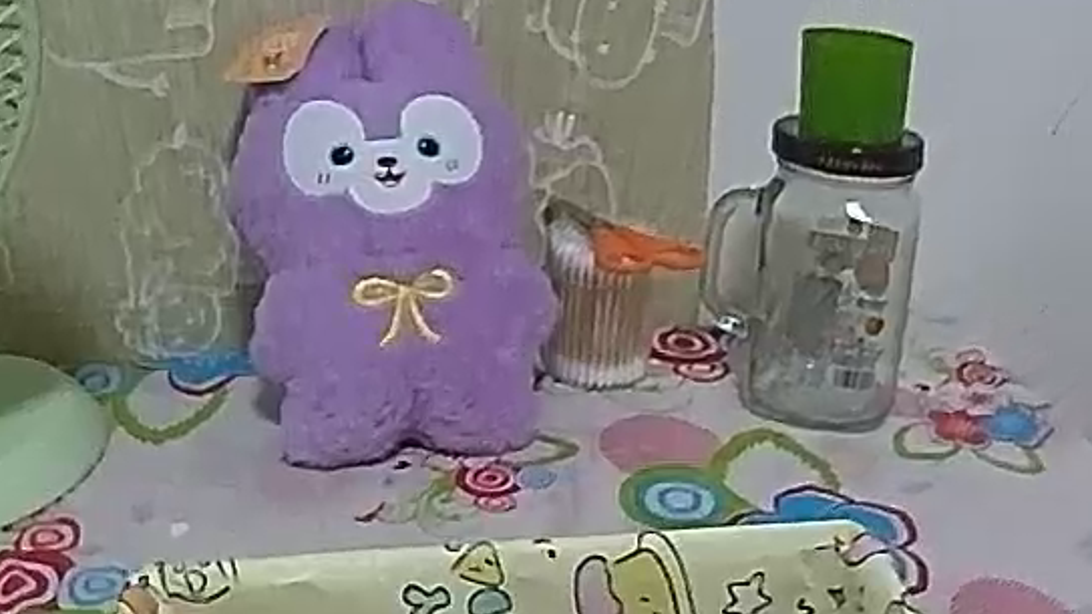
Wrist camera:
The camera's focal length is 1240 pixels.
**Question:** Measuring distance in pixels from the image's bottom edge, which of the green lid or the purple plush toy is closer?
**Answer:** The purple plush toy.

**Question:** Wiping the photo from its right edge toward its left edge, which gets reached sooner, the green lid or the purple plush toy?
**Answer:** The green lid.

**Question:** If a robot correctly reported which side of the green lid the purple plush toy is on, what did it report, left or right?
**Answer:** Left.

